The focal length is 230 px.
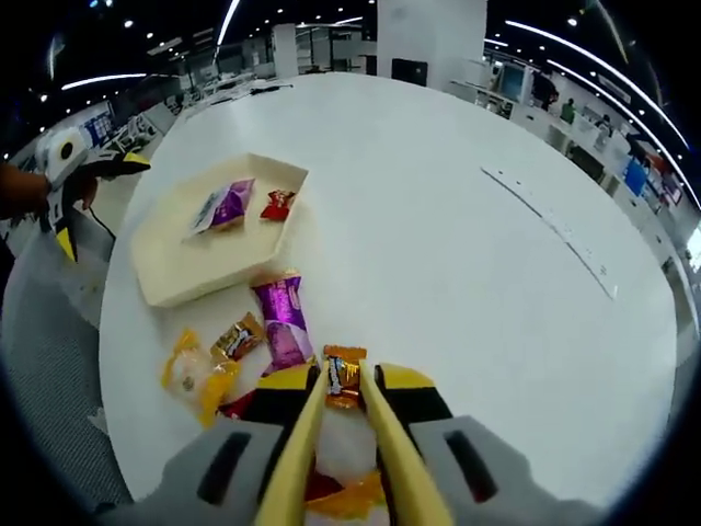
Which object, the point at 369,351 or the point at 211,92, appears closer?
the point at 369,351

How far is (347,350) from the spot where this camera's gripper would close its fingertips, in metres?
0.01

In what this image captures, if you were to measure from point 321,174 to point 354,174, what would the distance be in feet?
0.14

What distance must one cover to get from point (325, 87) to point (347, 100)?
33.1 cm

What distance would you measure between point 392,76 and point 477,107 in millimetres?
2038

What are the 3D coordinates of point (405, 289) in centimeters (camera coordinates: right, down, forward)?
(4.6, 1.9, 17.6)

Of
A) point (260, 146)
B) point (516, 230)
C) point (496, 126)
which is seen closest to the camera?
point (516, 230)

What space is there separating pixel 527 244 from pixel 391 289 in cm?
17.9

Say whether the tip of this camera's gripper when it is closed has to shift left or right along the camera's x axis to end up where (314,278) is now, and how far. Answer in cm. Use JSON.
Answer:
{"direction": "left", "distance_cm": 3.7}

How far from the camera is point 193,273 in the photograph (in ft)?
0.60

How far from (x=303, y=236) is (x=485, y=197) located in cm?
23.4

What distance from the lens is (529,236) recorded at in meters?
0.21

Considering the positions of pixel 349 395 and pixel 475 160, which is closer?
pixel 349 395

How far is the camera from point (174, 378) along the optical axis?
0.11m

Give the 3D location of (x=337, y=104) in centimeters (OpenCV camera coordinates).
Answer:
(-2.6, -44.0, 52.0)

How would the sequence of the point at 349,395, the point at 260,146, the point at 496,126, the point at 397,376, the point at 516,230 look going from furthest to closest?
the point at 496,126
the point at 260,146
the point at 516,230
the point at 349,395
the point at 397,376

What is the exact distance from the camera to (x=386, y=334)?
0.15 meters

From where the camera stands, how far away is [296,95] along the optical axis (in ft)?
2.14

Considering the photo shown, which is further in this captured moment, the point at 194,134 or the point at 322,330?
the point at 194,134

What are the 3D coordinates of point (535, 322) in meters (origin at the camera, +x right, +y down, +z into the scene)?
(0.166, 0.050, 0.149)

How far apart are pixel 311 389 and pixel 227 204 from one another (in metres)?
0.20

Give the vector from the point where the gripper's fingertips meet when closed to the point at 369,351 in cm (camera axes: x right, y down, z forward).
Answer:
(0.4, 0.2, 2.0)

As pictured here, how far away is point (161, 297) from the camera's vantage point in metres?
0.16

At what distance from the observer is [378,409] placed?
0.07 metres

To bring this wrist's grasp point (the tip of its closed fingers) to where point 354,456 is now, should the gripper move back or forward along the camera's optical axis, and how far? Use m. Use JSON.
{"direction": "back", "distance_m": 0.024}

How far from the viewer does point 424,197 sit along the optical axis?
24.8 centimetres

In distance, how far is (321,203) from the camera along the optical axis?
242 mm
